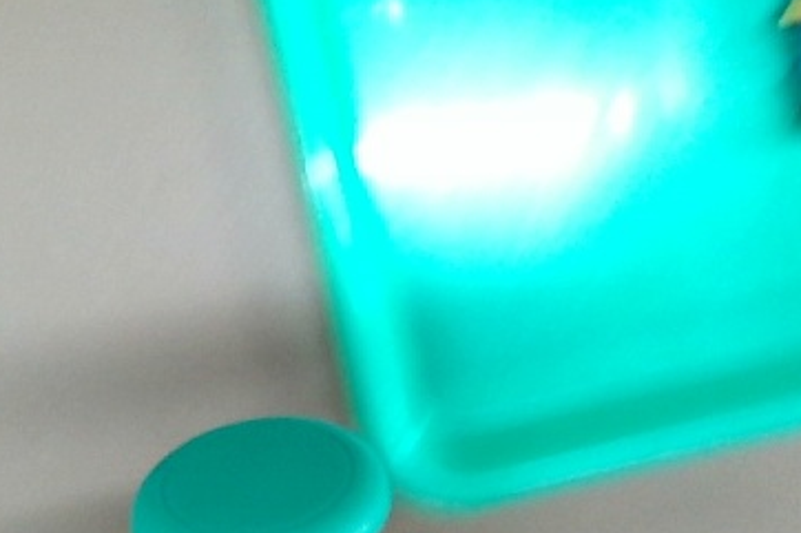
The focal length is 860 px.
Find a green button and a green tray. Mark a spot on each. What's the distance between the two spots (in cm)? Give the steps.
Green button: at (266, 500), depth ≈ 12.8 cm
Green tray: at (607, 264), depth ≈ 29.1 cm
Difference across the image ≈ 10.5 cm
Depth difference = 29.1 − 12.8 = 16.3 cm
Straight-line distance = √(difference across the image² + depth difference²) = √(10.5² + 16.3²) = 19.4 cm
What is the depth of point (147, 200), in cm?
28.9
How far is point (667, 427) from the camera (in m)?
0.276
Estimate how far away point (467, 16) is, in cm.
28.8
